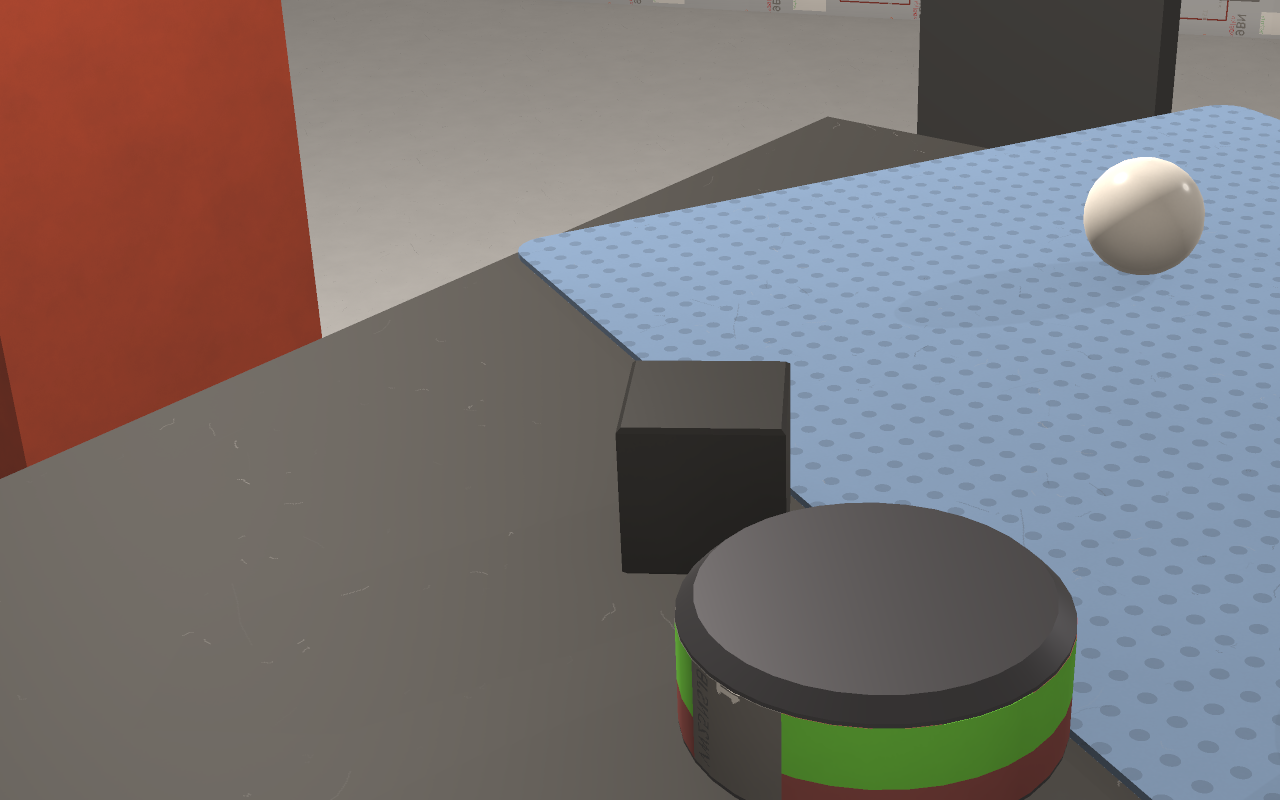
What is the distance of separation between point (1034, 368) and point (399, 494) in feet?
0.65

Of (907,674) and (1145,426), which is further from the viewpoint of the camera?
(1145,426)

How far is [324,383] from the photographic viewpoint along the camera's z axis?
59.0 cm

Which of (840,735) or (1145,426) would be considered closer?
(840,735)

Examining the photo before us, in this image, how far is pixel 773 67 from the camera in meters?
3.73

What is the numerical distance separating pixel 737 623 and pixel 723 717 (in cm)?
2.0

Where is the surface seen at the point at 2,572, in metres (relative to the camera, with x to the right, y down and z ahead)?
(-0.168, 0.045, 0.491)

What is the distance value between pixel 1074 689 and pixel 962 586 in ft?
0.15

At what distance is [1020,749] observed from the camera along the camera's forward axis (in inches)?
14.70

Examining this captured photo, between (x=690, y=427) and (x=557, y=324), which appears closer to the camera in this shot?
(x=690, y=427)

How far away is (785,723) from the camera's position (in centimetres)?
36.7

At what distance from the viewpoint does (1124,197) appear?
0.62m

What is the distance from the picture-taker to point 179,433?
561 mm

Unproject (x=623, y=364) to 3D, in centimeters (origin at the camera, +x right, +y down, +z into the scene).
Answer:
(-0.5, -1.1, 59.4)

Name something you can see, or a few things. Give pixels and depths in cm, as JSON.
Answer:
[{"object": "ball", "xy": [1144, 216], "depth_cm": 61.4}]

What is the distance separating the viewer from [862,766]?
14.37 inches

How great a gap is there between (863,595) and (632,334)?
22.9 cm

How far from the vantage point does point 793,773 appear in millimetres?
371
